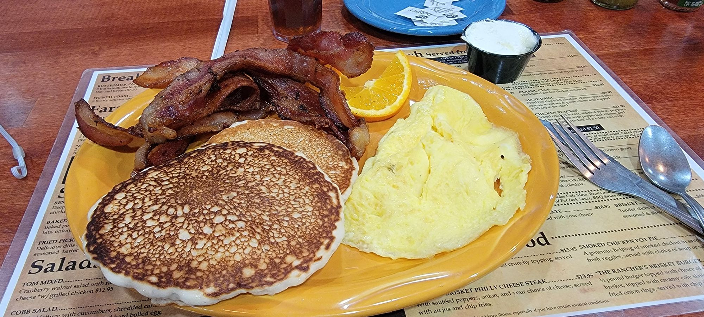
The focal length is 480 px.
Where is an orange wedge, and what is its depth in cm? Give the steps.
Position in the image: (381, 91)
Edges: (354, 115), (409, 67)
Size in pixels = sqrt((409 - 354)**2 + (115 - 67)**2) = 73 px
True size ~ 5.1 cm
Depth = focal length * true size / size in pixels = 480 * 5.1 / 73 = 33.5 cm
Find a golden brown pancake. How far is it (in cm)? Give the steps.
Position in the image: (217, 225)
Edges: (83, 242), (341, 206)
Size in pixels = sqrt((341 - 83)**2 + (242 - 206)**2) = 260 px
True size ~ 12.9 cm
Depth = focal length * true size / size in pixels = 480 * 12.9 / 260 = 23.8 cm
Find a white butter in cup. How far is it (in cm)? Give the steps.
Position in the image: (500, 37)
Edges: (462, 33), (537, 41)
Size in pixels = sqrt((537 - 462)**2 + (41 - 33)**2) = 75 px
True size ~ 5.9 cm
Depth = focal length * true size / size in pixels = 480 * 5.9 / 75 = 37.8 cm
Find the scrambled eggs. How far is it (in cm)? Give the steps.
Position in the image: (435, 180)
Edges: (347, 243), (509, 129)
Size in pixels = sqrt((509 - 347)**2 + (243 - 129)**2) = 198 px
True size ~ 11.6 cm
Depth = focal length * true size / size in pixels = 480 * 11.6 / 198 = 28.1 cm
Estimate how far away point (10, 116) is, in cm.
36.2
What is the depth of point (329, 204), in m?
0.253
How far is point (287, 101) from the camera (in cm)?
32.0
